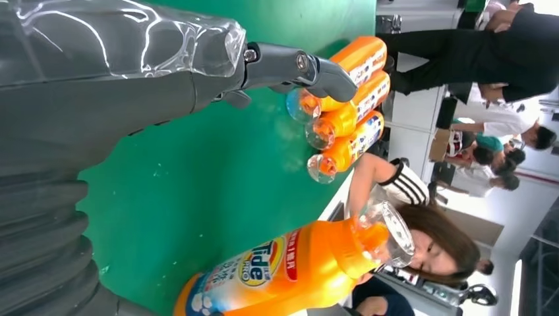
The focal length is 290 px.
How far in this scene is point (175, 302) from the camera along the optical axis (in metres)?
0.375

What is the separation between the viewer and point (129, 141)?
11.08 inches

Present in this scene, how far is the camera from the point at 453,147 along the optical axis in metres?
2.377

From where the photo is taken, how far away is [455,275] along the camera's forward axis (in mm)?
921

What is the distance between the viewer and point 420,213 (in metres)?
0.945
